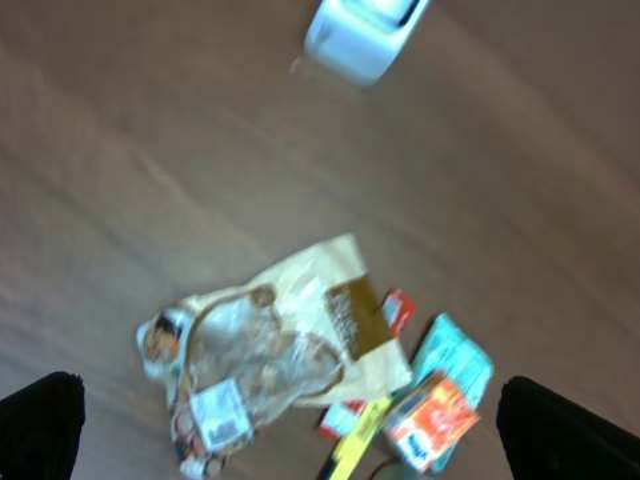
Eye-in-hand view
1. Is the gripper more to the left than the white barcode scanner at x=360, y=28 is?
Yes.
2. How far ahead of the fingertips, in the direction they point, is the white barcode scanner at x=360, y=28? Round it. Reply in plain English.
The remaining forward travel before the fingers are even with the white barcode scanner at x=360, y=28 is 15 inches.
